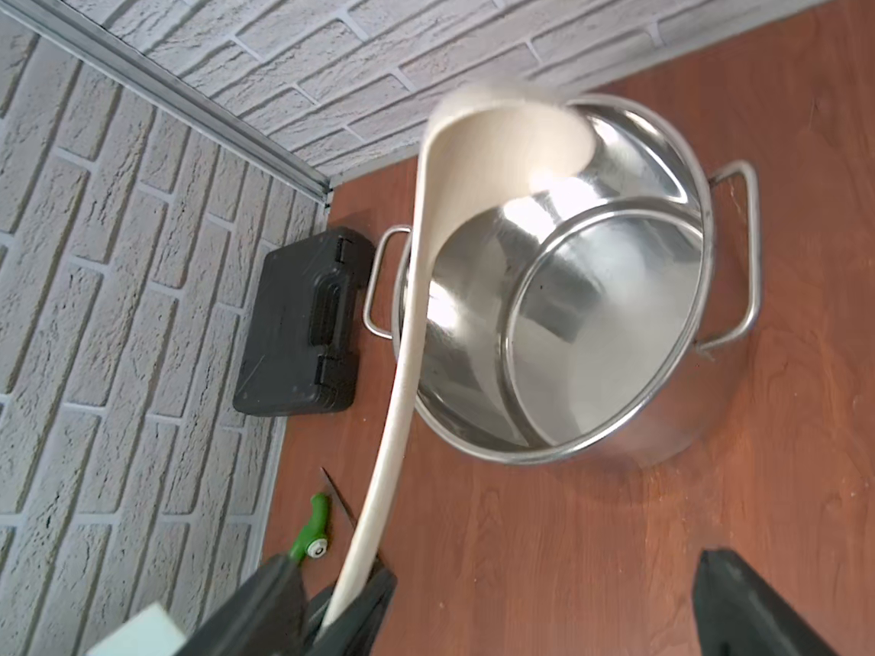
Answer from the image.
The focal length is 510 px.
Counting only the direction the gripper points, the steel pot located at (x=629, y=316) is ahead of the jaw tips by 37.0 cm.
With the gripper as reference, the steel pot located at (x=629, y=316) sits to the right.
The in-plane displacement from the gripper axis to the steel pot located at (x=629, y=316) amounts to 11.6 cm to the right and 15.1 cm down.
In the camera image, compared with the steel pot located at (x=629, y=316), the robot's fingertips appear lower.
